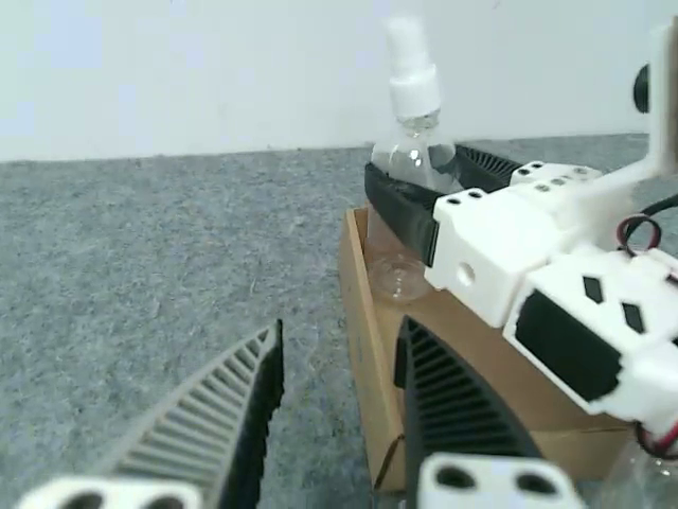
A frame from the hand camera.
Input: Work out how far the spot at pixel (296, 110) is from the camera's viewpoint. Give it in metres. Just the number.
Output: 0.520
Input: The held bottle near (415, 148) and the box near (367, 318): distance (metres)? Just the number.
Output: 0.097
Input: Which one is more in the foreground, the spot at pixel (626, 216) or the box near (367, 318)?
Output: spot at pixel (626, 216)
